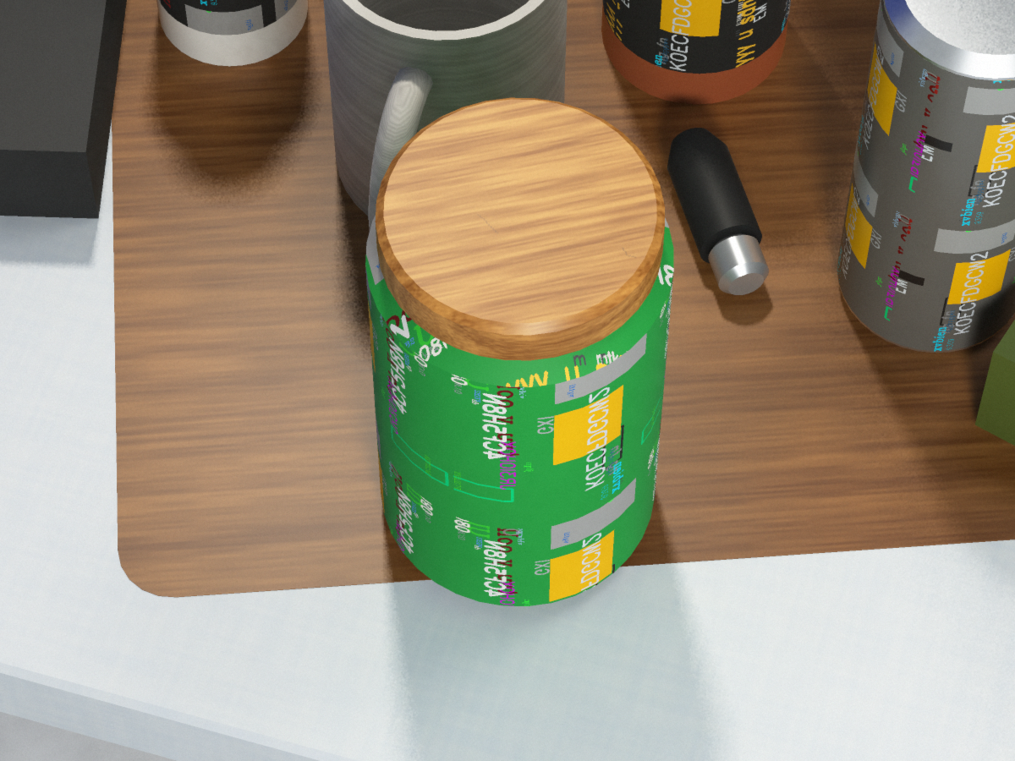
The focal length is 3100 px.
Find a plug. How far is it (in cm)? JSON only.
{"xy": [717, 210], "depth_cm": 87.9}
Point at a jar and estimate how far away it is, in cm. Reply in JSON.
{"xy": [518, 348], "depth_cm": 72.3}
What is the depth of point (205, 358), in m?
0.874
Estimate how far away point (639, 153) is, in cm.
74.4
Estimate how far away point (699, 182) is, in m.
0.885
